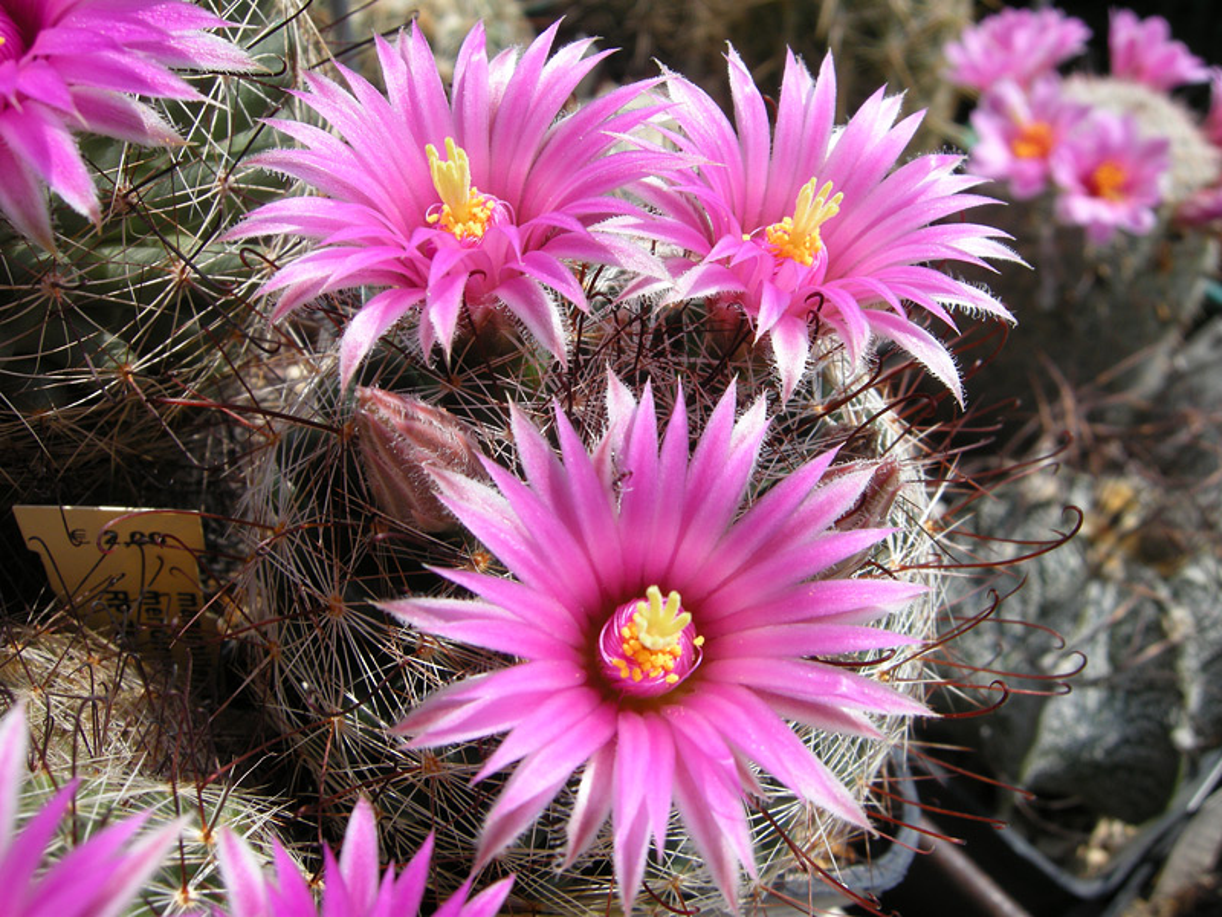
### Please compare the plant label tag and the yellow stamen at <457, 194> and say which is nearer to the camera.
the yellow stamen

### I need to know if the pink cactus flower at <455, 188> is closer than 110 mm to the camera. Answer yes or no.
no

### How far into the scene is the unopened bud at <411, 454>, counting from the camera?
approximately 146 mm

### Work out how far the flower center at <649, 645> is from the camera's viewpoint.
approximately 141 mm

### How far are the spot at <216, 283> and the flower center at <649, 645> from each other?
approximately 71 mm

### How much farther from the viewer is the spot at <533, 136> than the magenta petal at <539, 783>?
approximately 30 mm

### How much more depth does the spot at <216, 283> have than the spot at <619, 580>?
approximately 23 mm

